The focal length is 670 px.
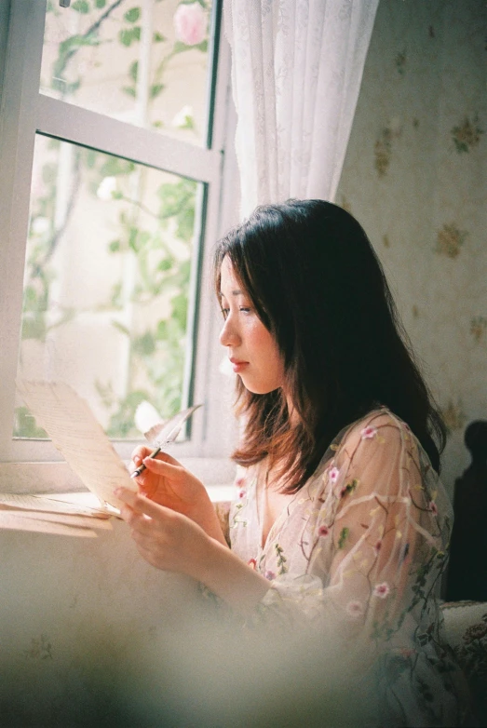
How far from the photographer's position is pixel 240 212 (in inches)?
55.0

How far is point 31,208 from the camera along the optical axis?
1.29 m

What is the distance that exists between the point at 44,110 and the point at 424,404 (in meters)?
0.89

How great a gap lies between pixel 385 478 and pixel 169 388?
2.56 feet

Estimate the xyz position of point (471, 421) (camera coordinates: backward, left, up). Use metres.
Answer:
(-2.09, -0.71, -0.18)

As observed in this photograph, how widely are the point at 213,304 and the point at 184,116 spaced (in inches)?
17.6

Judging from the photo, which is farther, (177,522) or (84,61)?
(84,61)

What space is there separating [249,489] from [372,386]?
318 millimetres

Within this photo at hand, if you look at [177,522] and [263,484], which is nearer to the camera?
[177,522]

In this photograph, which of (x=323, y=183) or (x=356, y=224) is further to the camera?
(x=323, y=183)

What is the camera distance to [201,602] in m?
1.10

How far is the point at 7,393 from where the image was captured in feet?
4.06

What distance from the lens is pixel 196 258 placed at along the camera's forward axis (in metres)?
1.61

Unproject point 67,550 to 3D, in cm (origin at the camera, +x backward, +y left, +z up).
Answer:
(-95, 25, -27)

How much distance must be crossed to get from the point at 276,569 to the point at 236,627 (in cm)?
11

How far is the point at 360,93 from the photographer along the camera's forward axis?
1.78 m

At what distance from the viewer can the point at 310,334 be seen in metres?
1.01

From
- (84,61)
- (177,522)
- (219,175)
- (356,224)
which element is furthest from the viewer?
(219,175)

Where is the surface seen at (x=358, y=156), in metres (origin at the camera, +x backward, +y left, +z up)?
(-1.78, -0.30, 0.55)

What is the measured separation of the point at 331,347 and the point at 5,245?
64 centimetres

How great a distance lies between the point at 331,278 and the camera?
1.02 m

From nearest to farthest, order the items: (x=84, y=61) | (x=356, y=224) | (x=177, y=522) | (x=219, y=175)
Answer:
(x=177, y=522)
(x=356, y=224)
(x=84, y=61)
(x=219, y=175)

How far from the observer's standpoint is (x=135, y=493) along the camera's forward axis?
31.3 inches
